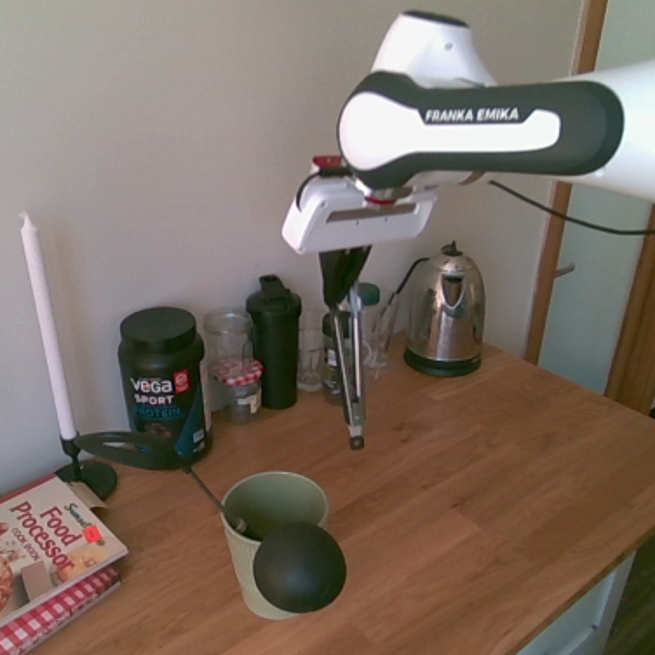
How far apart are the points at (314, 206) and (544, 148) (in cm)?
29.1
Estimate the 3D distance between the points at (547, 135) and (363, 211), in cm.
31.3
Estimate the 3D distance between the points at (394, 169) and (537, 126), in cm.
13.1
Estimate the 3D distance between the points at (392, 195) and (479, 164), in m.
0.227
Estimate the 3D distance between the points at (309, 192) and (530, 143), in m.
0.283
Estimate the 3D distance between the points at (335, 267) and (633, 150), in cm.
41.6
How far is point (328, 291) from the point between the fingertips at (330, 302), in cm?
2.2
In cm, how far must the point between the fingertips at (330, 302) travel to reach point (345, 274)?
5.4
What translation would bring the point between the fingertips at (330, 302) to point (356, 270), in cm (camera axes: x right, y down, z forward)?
3.0, -3.5, -3.6
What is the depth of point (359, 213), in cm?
78.2
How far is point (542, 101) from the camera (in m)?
0.483
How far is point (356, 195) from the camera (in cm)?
75.6
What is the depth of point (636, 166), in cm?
46.9
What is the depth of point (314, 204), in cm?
73.5
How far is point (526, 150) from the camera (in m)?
0.498
